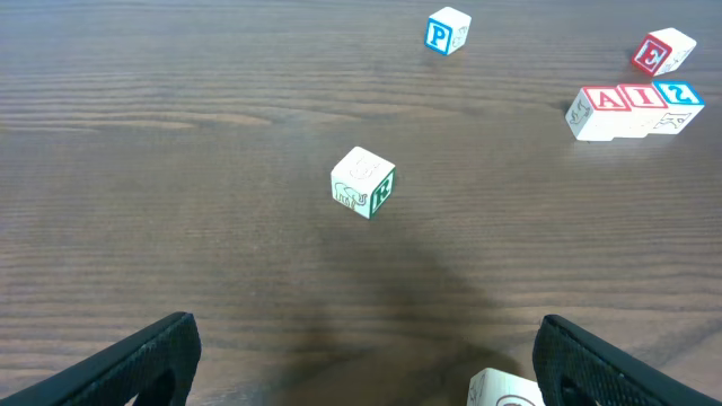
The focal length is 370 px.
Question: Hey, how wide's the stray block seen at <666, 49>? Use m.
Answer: 0.041

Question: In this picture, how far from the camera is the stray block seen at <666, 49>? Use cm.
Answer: 33.0

